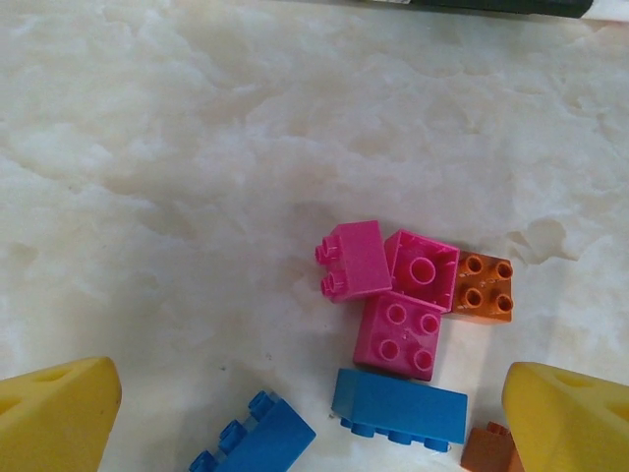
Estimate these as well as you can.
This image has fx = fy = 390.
The blue lego at pixel column 403, row 410, length end to end? Tell me briefly. Answer: Around 2.1 inches long.
How wide is the blue lego at pixel column 403, row 410, so I know how far to open the claw? Tell me briefly. Answer: roughly 0.9 inches
For the blue lego at pixel column 403, row 410 and the orange-brown brick at pixel column 484, row 300, whose distance to the camera is larger? Answer in a sentence. Answer: It's the orange-brown brick.
